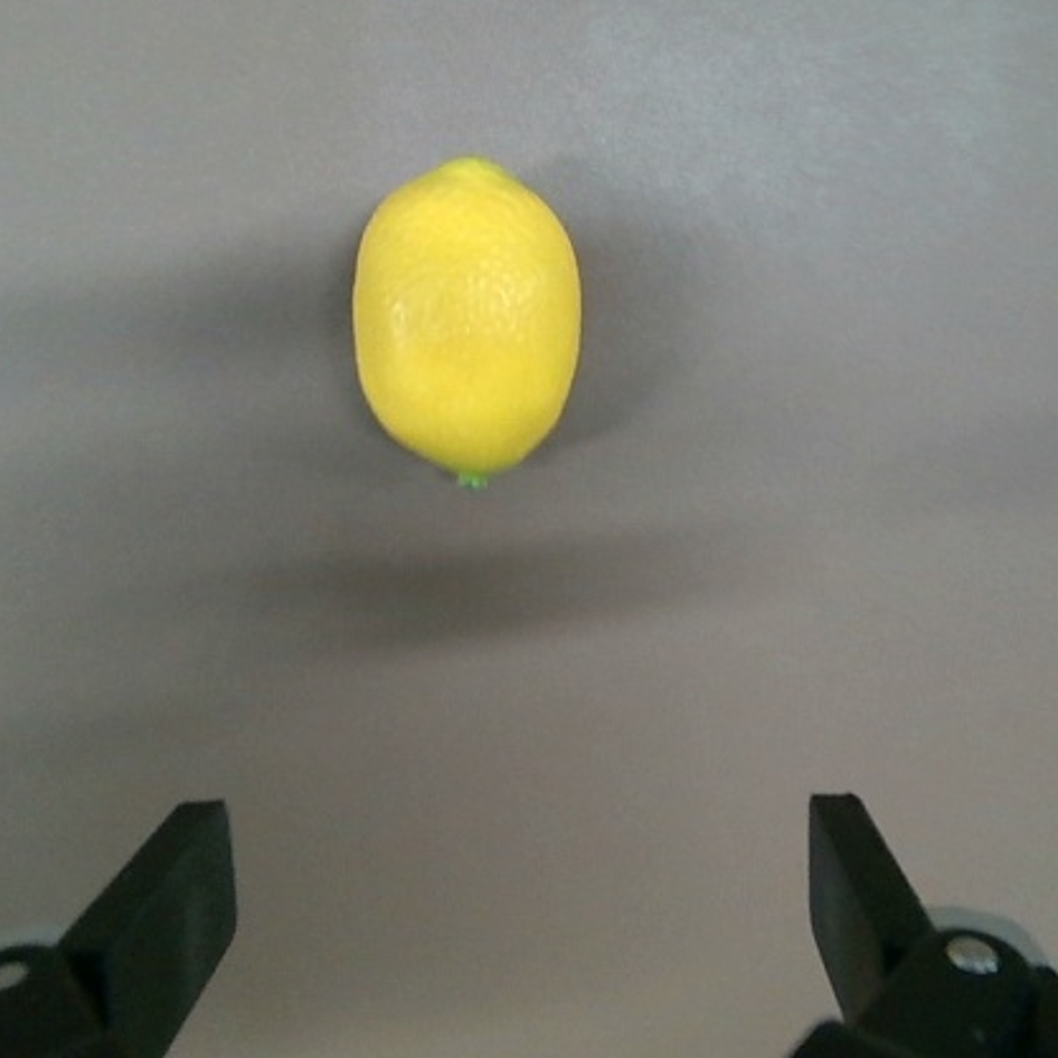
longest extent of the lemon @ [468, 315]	9.1 centimeters
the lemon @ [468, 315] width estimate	6.2 centimeters
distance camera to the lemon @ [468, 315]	25.2 centimeters
